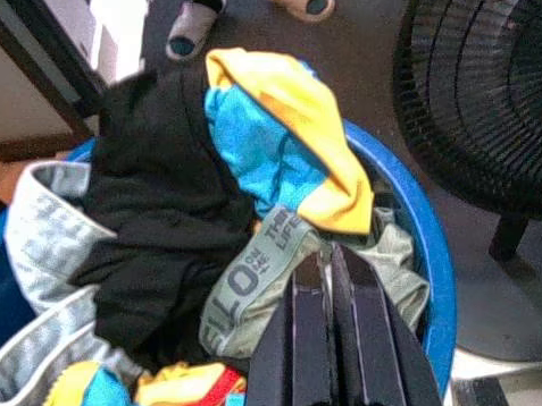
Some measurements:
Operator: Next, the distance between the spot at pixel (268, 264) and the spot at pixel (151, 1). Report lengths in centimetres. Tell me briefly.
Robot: Approximately 134.8cm.
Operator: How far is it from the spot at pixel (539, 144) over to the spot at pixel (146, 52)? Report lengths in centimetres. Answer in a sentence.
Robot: The distance is about 111.1cm.
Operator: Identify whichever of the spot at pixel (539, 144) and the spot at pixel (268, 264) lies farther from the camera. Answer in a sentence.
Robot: My answer is the spot at pixel (539, 144).
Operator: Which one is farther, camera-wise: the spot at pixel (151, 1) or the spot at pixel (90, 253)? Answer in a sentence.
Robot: The more distant is the spot at pixel (151, 1).
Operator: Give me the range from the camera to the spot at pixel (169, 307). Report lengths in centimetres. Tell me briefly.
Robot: 28.1cm from the camera.
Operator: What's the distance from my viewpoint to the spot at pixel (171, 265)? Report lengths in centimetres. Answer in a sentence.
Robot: Its depth is about 29.0cm.
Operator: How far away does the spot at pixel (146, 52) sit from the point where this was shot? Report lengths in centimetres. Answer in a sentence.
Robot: The depth is 128.5cm.
